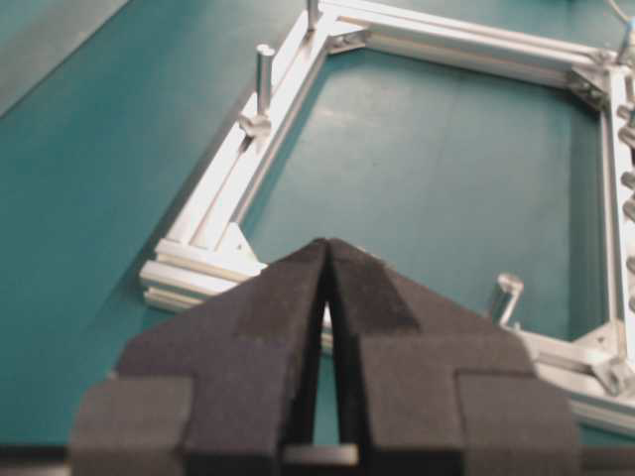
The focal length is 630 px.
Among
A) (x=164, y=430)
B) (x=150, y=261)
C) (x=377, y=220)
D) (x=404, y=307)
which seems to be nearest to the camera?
(x=164, y=430)

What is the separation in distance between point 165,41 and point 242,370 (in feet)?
1.808

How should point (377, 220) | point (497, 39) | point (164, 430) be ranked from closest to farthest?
point (164, 430) → point (377, 220) → point (497, 39)

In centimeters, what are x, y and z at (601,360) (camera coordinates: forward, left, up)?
(34.3, -16.1, -6.9)

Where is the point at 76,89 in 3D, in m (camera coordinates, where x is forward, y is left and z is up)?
(0.520, 0.190, 0.119)

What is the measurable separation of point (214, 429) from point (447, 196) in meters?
0.412

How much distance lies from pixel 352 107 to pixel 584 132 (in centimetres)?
19.4

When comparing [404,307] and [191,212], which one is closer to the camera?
[404,307]

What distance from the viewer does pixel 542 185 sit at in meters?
0.475

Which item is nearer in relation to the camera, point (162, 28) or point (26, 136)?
point (26, 136)

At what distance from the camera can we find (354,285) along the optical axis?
0.109 metres

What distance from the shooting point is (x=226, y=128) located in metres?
0.498

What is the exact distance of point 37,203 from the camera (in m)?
0.431

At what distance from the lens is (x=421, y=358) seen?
0.077 meters

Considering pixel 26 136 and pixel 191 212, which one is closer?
pixel 191 212

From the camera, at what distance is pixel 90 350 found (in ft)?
1.169

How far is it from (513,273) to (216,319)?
1.169 feet

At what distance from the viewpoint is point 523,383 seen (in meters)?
0.073

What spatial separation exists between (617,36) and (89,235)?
0.550m

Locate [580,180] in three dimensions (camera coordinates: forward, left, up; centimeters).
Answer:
(48.3, -21.0, 4.1)

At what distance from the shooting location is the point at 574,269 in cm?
42.1

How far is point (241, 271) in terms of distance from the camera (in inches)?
14.47

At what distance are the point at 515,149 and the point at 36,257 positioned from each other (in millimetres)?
363
